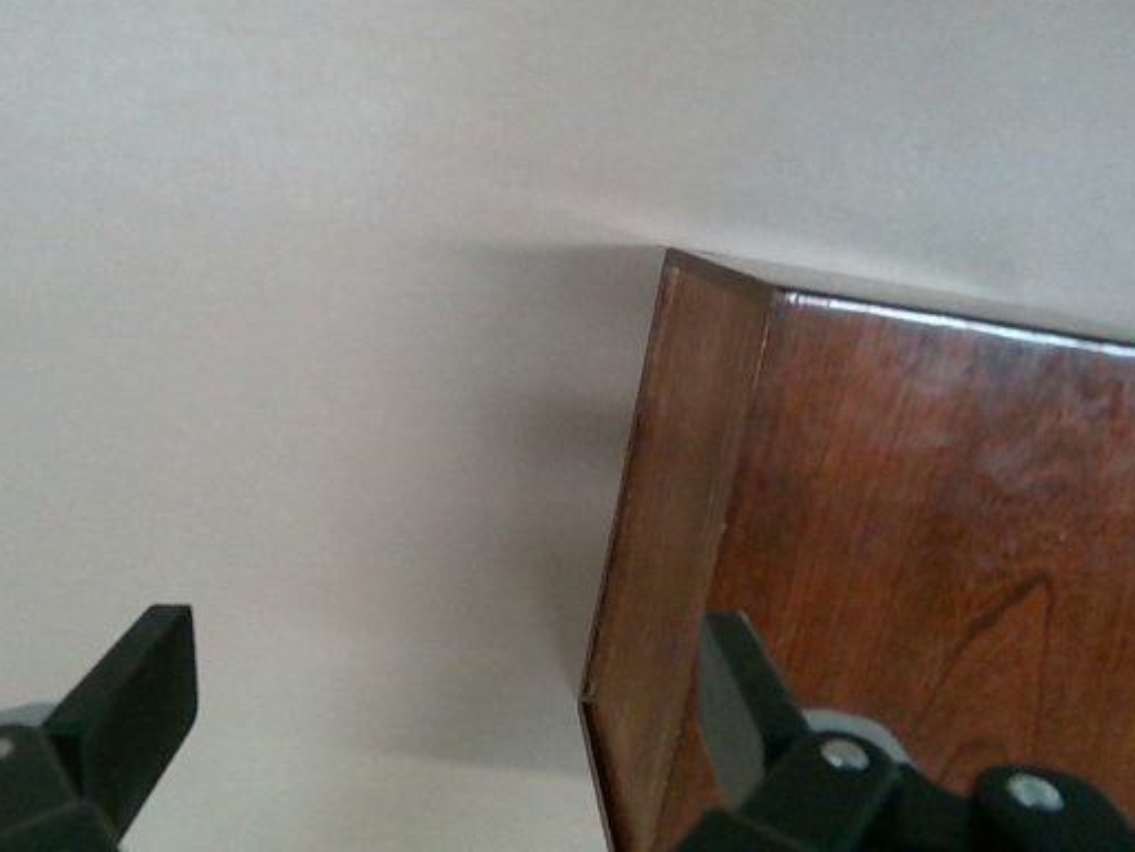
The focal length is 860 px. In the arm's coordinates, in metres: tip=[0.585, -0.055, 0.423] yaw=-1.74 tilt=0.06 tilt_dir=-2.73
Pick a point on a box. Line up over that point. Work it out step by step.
Box: at (936, 541)
Going straight down, the gripper lands at: (464, 333)
Offset right in the image ≈ 0.220 m
Offset up in the image ≈ -0.073 m
Image right, in the arm's axes = (cos(yaw), sin(yaw)) = (cos(-1.74), sin(-1.74)) = (-0.168, -0.986)
Image up, in the arm's axes = (-sin(yaw), cos(yaw)) = (0.986, -0.168)
Move = offset right · image right + offset up · image up = 0.220 · (-0.168, -0.986) + (-0.073) · (0.986, -0.168) = (-0.109, -0.205) m
Goal = tip + move = (0.585, -0.055) + (-0.109, -0.205) = (0.476, -0.260) m
Distance to move = √((-0.109)² + (-0.205)²) = 0.232 m
Already lined up (within 0.02 m)? 0.232 ≥ 0.02, so no
